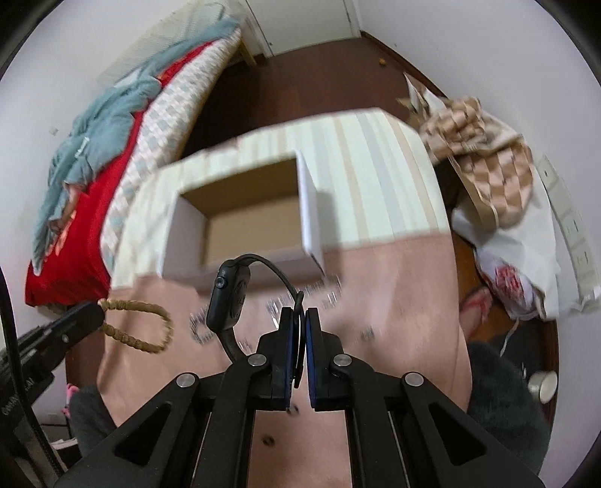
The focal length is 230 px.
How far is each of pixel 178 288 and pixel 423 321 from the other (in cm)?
31.9

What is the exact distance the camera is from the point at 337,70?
1175mm

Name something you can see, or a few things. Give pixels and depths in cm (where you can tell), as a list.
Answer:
- box [248, 222]: 30.7 cm
- checked cloth [488, 150]
- black smartwatch [230, 297]: 11.6 cm
- bracelet [139, 325]

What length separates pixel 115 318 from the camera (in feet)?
1.078

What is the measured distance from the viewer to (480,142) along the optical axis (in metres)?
0.435

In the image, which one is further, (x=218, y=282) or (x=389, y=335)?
(x=389, y=335)

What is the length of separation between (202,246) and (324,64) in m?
1.691

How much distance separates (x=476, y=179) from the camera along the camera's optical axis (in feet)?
1.549

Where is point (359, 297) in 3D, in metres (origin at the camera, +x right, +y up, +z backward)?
(0.063, -0.044, -0.233)

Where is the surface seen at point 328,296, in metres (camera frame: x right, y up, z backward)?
(0.031, -0.044, -0.243)

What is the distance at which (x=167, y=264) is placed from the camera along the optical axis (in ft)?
0.806

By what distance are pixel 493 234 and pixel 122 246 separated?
91.1cm

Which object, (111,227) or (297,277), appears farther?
(111,227)

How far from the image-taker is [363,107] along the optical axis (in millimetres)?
968

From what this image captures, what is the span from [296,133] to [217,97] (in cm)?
166.5

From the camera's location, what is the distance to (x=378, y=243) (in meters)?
0.247

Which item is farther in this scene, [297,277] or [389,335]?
[297,277]

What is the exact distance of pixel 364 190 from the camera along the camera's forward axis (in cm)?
27.5
